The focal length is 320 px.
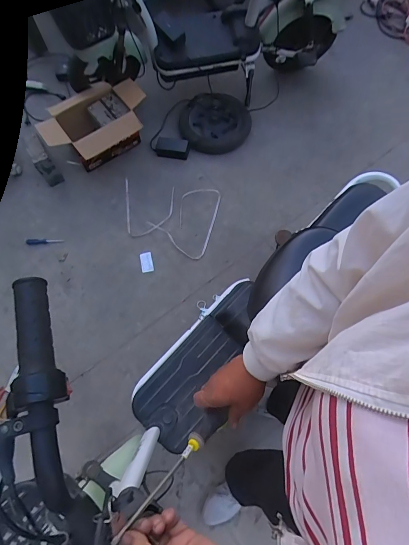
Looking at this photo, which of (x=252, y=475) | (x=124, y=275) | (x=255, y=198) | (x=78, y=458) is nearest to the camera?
(x=252, y=475)

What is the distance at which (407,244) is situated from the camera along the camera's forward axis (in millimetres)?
207

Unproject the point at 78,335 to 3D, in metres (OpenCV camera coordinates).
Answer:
(-0.517, 0.256, 1.328)

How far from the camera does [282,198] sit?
1597 mm

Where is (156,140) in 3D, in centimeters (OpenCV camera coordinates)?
(-24.4, -67.4, 165.0)

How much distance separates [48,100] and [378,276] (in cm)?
214.9

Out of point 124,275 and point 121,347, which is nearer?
point 121,347

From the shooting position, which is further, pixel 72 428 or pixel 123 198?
pixel 123 198

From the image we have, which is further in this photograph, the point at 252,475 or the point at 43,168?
the point at 43,168

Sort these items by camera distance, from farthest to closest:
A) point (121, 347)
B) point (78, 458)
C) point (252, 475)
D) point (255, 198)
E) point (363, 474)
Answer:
point (255, 198) → point (121, 347) → point (78, 458) → point (252, 475) → point (363, 474)

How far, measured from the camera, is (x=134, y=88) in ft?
5.00

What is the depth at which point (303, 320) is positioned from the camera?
37.5 centimetres

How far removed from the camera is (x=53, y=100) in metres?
1.86

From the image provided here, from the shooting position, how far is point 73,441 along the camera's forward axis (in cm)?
116.7

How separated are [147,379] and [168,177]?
989 millimetres

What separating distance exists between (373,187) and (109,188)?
1196mm

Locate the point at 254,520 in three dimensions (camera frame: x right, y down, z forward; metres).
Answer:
(0.167, 0.833, 1.090)

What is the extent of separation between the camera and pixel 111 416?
4.083 ft

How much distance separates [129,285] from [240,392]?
1.05 m

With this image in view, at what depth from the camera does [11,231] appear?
1.49 m

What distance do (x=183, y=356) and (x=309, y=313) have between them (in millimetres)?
703

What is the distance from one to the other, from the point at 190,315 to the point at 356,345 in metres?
1.15

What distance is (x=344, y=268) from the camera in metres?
0.31
